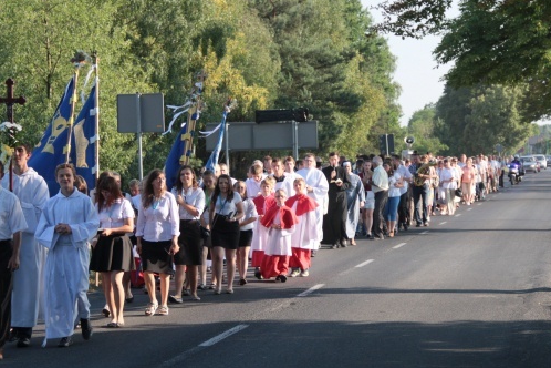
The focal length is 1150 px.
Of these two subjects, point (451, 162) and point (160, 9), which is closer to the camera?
point (451, 162)

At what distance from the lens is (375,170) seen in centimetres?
2907

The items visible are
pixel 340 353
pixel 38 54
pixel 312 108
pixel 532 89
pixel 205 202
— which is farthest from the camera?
pixel 312 108

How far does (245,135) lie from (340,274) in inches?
539

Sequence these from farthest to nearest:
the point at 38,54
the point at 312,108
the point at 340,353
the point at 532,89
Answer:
the point at 312,108 → the point at 532,89 → the point at 38,54 → the point at 340,353

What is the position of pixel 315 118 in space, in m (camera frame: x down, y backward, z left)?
(-4.20, -73.65, -2.57)

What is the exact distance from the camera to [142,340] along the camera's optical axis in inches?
484

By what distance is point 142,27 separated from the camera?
170 feet

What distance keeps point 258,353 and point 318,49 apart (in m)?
62.6

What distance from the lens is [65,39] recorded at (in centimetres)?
4138

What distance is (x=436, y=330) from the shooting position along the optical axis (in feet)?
41.3

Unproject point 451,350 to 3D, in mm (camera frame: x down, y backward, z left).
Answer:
(1610, -11196, -1706)

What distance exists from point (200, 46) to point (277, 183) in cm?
3378

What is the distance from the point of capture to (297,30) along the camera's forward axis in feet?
248

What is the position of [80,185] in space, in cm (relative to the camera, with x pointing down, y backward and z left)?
(2, -1455, 247)

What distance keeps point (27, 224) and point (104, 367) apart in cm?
259

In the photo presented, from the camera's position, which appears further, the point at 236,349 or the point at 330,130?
the point at 330,130

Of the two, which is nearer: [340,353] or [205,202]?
[340,353]

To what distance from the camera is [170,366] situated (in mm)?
10494

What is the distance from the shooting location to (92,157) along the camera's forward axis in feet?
57.3

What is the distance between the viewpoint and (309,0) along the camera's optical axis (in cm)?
7553

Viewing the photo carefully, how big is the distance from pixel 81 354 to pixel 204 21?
42.7 m

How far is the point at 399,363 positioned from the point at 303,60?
2469 inches
